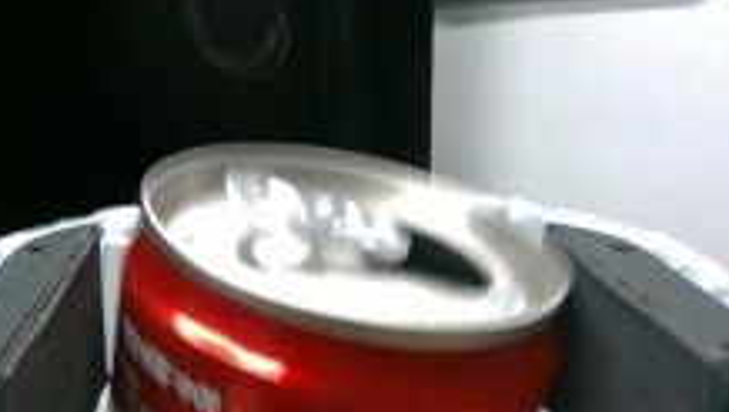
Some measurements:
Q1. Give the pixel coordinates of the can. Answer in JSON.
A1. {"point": [305, 393]}

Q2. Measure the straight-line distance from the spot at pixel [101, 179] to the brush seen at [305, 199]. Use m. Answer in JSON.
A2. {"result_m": null}

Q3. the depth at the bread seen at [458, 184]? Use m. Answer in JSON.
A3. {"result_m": null}

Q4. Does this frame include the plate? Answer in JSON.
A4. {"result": false}

